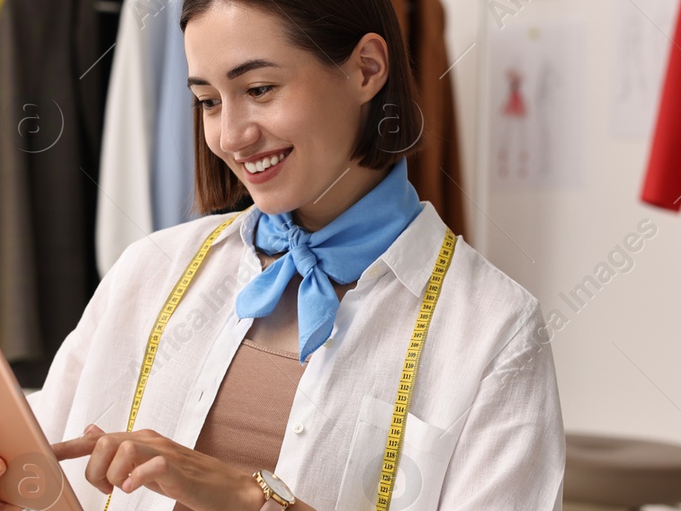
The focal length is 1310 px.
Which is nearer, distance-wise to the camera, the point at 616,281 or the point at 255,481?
the point at 255,481

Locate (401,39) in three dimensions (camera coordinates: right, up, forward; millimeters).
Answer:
(70, 253, 1563)

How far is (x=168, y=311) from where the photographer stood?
5.14 feet

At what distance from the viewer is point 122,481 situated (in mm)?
1137

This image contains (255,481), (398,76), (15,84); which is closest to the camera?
(255,481)

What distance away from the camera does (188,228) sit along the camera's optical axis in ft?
5.48

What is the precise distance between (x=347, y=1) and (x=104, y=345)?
49cm

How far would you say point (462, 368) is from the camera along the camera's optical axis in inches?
54.7

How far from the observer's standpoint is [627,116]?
115 inches

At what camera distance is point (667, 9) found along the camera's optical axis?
286 centimetres

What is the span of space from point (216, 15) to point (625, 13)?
166cm

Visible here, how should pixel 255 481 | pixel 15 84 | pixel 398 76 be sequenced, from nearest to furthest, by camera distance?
pixel 255 481 < pixel 398 76 < pixel 15 84

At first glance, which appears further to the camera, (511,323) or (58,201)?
(58,201)

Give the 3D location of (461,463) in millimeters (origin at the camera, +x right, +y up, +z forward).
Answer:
(122, -212, 1343)

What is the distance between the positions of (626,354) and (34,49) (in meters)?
1.44

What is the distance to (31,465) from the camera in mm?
1166

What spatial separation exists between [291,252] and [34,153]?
1360 millimetres

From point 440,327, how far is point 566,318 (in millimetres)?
1620

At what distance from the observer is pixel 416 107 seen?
1.56 meters

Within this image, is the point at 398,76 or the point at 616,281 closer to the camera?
the point at 398,76

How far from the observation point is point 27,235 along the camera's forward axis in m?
2.67

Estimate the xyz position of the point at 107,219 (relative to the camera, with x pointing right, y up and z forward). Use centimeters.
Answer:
(-49, 8, 273)

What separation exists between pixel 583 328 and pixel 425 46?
0.73 m
